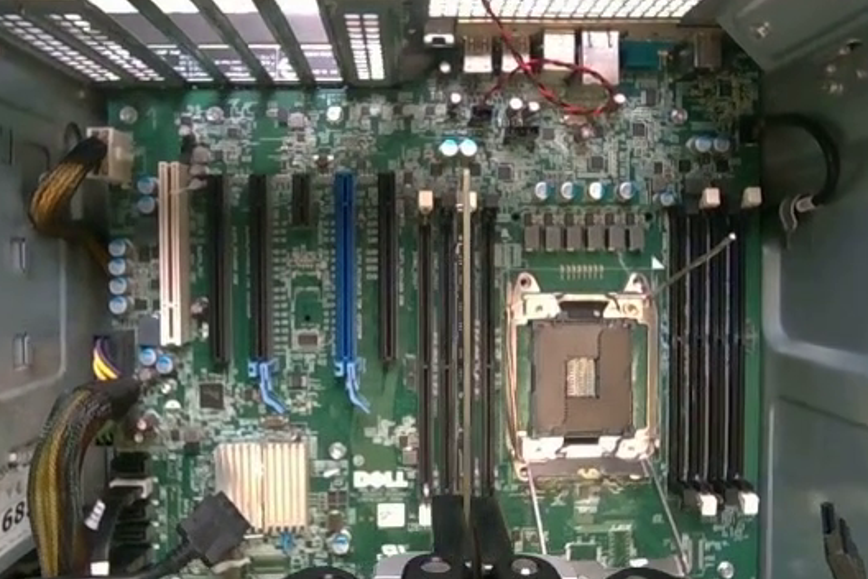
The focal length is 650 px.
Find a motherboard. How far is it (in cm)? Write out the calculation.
Position in the image: (392, 298)
Endpoints: (132, 353), (758, 319)
Apparent span = √((758 − 132)² + (353 − 319)²) = 627 px
Actual span ≈ 31.3 cm
Distance from the camera = focal length × actual span ÷ apparent span = 650 × 31.3 ÷ 627 = 32.4 cm
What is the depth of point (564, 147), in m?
0.32
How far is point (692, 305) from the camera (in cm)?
32.4
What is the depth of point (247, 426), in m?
0.32
